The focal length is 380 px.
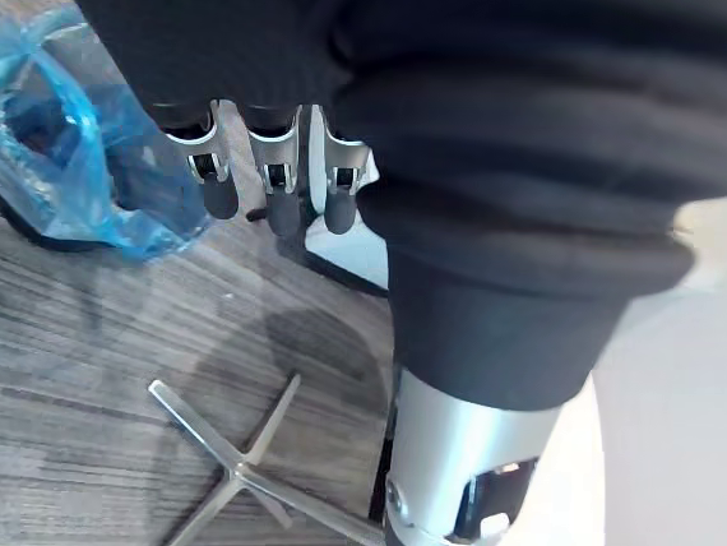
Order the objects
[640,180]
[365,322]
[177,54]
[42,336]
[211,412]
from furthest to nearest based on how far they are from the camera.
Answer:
[365,322] > [211,412] > [42,336] > [177,54] > [640,180]

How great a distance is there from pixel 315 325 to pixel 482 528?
0.774m

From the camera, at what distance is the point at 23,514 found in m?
0.476

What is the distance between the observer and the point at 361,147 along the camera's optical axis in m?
0.128

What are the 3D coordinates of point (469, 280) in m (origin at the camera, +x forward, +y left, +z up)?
(0.061, -0.017, -0.001)

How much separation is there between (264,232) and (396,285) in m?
0.720

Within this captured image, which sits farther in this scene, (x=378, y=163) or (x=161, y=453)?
(x=161, y=453)

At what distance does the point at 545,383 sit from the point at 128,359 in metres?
0.644

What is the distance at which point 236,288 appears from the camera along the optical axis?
28.01 inches

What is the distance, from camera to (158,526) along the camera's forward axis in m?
0.594

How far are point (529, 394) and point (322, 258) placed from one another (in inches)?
31.69

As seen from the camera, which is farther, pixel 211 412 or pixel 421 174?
pixel 211 412

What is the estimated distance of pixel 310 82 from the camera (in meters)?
0.069

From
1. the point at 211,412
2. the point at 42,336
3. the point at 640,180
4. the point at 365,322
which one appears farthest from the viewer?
the point at 365,322

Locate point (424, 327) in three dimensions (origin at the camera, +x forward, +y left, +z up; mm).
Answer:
(72, -11, -10)

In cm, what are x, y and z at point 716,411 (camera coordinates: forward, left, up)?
(68.9, -62.5, -24.6)

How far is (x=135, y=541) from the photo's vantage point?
570 millimetres

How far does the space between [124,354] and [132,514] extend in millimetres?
242

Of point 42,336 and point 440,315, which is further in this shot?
point 42,336

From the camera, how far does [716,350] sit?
72.2cm

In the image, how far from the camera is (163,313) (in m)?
0.613

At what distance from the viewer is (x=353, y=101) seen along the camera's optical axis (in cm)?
6.2

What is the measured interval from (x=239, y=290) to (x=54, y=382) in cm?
29.8
